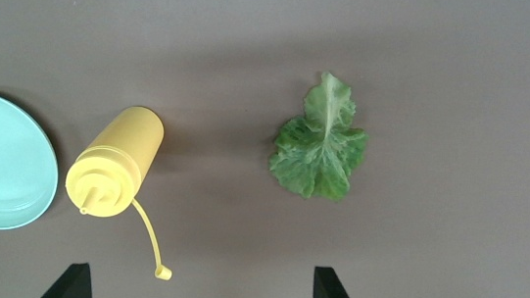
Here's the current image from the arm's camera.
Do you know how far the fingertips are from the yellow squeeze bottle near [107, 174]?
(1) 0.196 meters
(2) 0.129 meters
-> 1
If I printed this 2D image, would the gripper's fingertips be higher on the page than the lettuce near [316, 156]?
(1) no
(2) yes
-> 1
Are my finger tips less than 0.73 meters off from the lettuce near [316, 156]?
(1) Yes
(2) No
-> 1
